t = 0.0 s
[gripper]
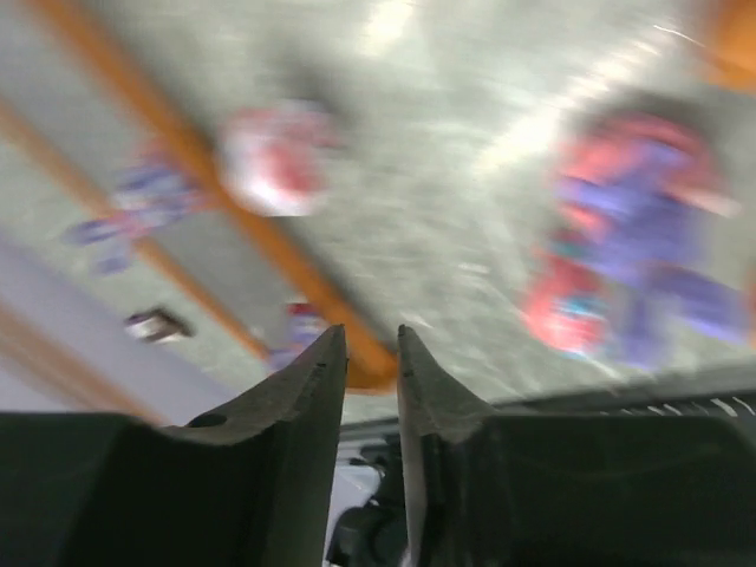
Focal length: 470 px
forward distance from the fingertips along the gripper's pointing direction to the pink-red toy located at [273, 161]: 10.4 centimetres
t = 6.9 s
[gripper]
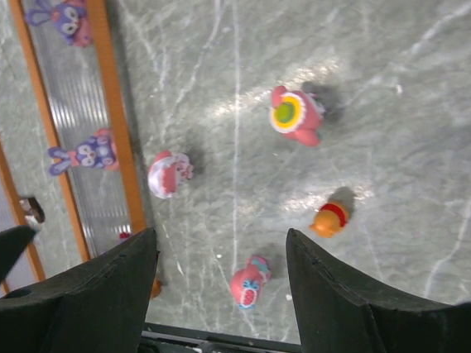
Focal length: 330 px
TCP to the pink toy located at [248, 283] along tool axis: 7.7 centimetres
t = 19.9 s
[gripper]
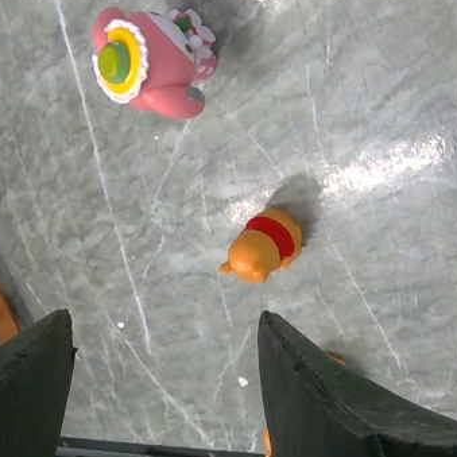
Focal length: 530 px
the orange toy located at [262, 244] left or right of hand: Right
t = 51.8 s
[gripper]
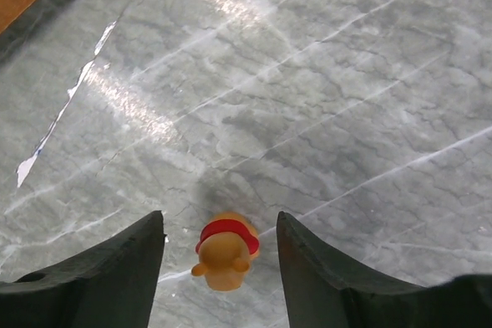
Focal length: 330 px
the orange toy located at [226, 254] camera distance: 14.1 centimetres
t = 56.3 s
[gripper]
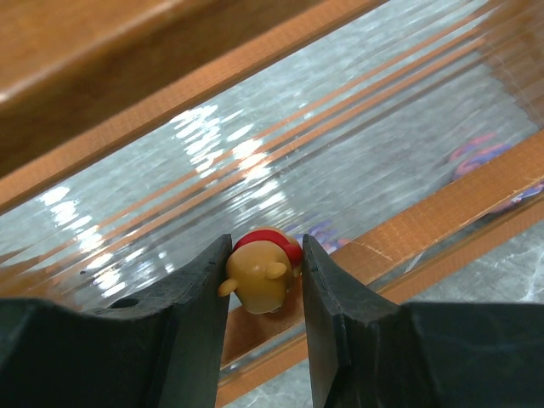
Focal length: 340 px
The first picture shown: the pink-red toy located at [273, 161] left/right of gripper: Left
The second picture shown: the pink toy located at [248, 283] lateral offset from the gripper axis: 2.3 centimetres right
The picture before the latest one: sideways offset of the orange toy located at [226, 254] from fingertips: 0.4 centimetres right
